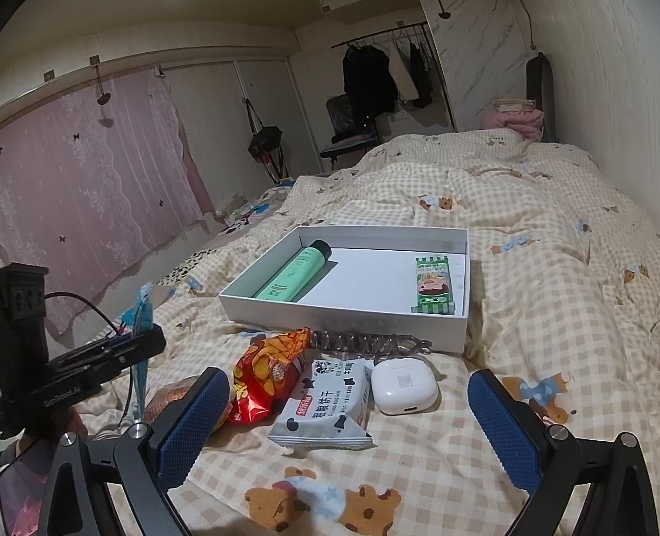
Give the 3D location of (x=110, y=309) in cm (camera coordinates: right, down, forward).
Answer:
(-120.8, 19.9, 123.3)

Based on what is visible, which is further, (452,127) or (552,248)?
(452,127)

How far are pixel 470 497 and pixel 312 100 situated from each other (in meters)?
3.159

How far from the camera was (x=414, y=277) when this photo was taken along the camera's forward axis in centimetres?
33.6

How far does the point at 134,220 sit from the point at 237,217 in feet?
2.147

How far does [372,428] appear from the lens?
0.149 m

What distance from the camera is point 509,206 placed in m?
0.399

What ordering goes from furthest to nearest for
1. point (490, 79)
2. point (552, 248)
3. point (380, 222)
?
point (490, 79), point (380, 222), point (552, 248)

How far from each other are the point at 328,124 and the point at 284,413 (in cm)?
302.1

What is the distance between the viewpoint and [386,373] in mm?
186

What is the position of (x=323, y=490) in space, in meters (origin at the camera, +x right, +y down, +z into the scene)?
(-0.005, 0.115, 0.117)

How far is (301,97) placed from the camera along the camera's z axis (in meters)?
2.668

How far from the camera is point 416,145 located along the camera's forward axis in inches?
41.83

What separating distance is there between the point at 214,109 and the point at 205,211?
2.651ft

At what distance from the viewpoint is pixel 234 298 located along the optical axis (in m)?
0.307

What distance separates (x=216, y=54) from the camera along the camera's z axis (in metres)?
1.660

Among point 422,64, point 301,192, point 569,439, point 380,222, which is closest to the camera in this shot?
point 569,439

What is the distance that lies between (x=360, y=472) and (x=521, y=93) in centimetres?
227.8

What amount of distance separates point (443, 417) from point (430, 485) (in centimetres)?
5.6

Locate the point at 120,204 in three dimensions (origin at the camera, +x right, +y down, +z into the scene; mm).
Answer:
(-1175, -375, 1276)

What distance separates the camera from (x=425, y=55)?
176.1cm

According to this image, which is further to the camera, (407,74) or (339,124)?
(339,124)

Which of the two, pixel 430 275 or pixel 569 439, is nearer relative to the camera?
pixel 569 439
